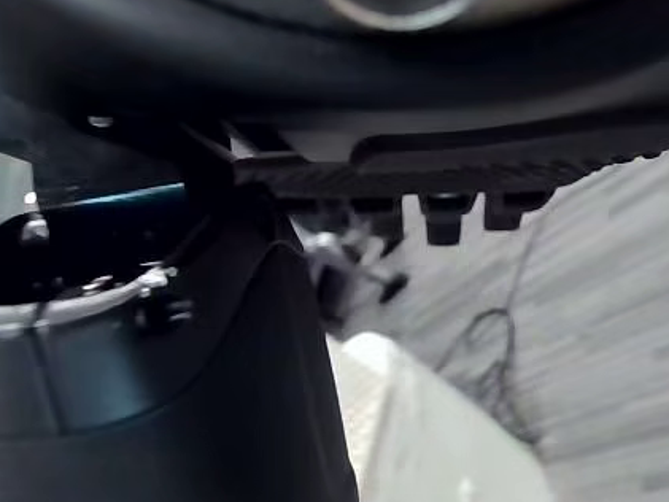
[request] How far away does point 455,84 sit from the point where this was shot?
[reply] 57 mm
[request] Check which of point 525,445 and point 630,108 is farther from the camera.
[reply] point 525,445
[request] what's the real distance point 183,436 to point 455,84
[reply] 56 mm
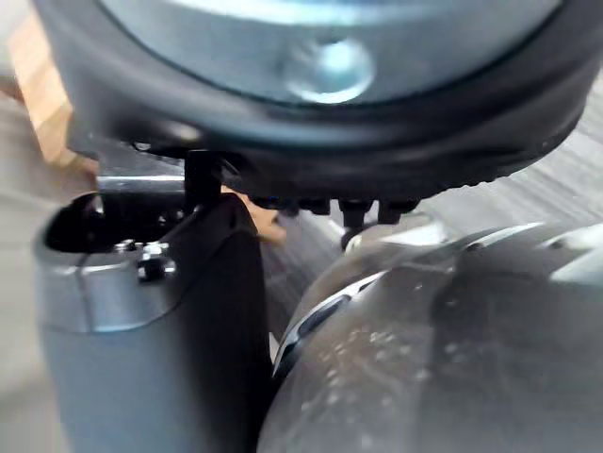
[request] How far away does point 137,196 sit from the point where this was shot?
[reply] 59 mm
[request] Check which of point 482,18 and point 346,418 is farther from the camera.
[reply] point 346,418
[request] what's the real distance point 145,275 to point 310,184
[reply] 41 mm
